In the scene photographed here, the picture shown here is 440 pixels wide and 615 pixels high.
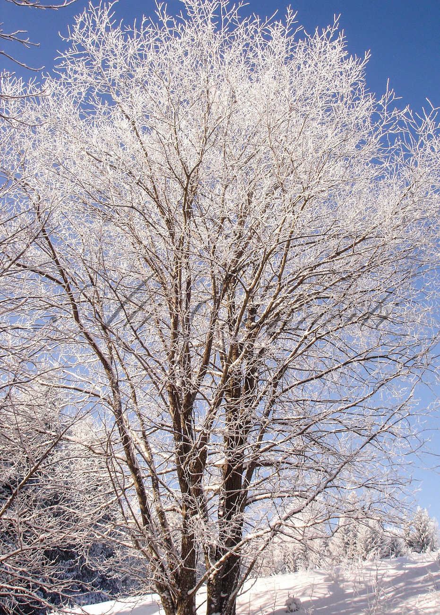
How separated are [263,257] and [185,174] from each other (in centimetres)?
141

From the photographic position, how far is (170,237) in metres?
5.52

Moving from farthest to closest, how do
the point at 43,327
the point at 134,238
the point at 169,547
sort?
the point at 134,238 → the point at 169,547 → the point at 43,327

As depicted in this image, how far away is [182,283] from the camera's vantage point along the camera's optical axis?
18.3 ft

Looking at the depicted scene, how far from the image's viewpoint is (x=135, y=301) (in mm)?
6387

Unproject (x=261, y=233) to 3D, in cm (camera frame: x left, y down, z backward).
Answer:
(-50, -90, -554)

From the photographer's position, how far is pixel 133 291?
247 inches

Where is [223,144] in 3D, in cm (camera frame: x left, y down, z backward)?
(-4, -201, -564)

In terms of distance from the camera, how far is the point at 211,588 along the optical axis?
5.42m

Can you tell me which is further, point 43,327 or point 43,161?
point 43,161

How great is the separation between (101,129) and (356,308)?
14.0 feet

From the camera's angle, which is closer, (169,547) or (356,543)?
(169,547)

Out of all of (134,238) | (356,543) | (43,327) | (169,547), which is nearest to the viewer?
(43,327)

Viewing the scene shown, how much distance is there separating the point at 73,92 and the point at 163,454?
501 cm

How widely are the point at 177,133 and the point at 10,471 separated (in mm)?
4429

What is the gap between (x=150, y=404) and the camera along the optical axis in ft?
16.3

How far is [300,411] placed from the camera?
5.27 metres

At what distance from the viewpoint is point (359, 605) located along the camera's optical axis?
604 centimetres

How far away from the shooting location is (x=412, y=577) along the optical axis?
23.7 ft

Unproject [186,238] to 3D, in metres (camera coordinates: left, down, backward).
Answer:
(0.37, -0.76, -5.05)

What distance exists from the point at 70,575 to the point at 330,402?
668 inches

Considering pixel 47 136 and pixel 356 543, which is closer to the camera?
pixel 47 136

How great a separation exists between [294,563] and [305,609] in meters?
20.2
